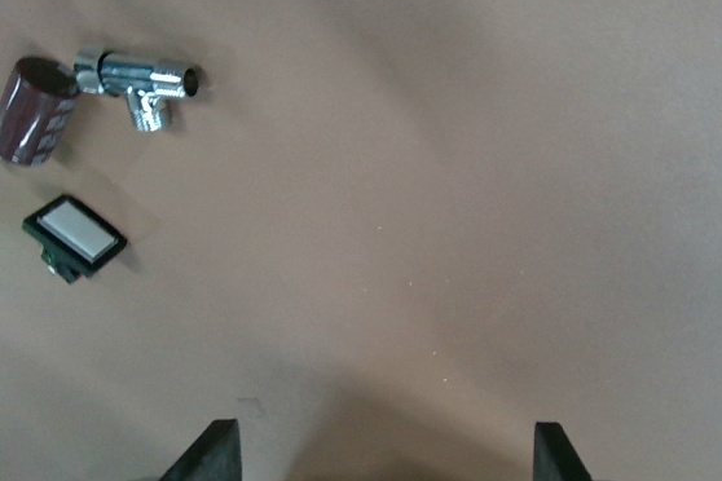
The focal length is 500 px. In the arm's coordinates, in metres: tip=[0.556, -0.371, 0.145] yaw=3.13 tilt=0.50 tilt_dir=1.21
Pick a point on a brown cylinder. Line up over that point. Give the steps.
Brown cylinder: at (42, 92)
Spot straight below the gripper: (446, 230)
Error right in the picture ≈ -0.214 m
Error up in the picture ≈ 0.079 m
Picture right, in the arm's axes = (cos(yaw), sin(yaw)) = (cos(3.13), sin(3.13)) = (-1.000, 0.012)
Picture up, in the arm's axes = (-sin(yaw), cos(yaw)) = (-0.012, -1.000)
Move = error right · picture right + error up · picture up = -0.214 · (-1.000, 0.012) + 0.079 · (-0.012, -1.000) = (0.213, -0.082) m
Goal = tip + move = (0.556, -0.371) + (0.213, -0.082) = (0.769, -0.453) m
Length of the move = √(0.213² + (-0.082)²) = 0.228 m
Lined up already (within 0.02 m)? 0.228 ≥ 0.02, so no
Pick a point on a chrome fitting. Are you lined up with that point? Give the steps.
Chrome fitting: at (148, 83)
Spot straight below the gripper: (446, 230)
Error right in the picture ≈ -0.152 m
Error up in the picture ≈ 0.083 m
Picture right, in the arm's axes = (cos(yaw), sin(yaw)) = (cos(3.13), sin(3.13)) = (-1.000, 0.012)
Picture up, in the arm's axes = (-sin(yaw), cos(yaw)) = (-0.012, -1.000)
Move = error right · picture right + error up · picture up = -0.152 · (-1.000, 0.012) + 0.083 · (-0.012, -1.000) = (0.151, -0.085) m
Goal = tip + move = (0.556, -0.371) + (0.151, -0.085) = (0.707, -0.456) m
Length of the move = √(0.151² + (-0.085)²) = 0.173 m
Lined up (within 0.02 m)? 0.173 ≥ 0.02, so no
